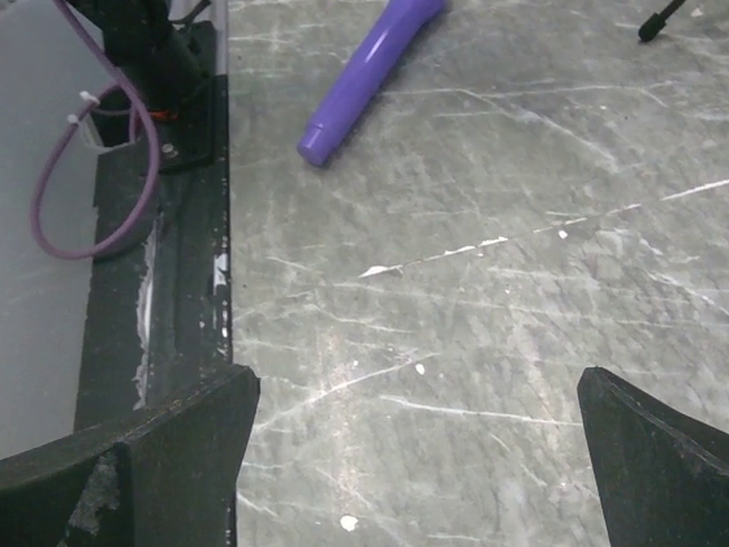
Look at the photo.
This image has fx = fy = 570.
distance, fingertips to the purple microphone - 0.413 m
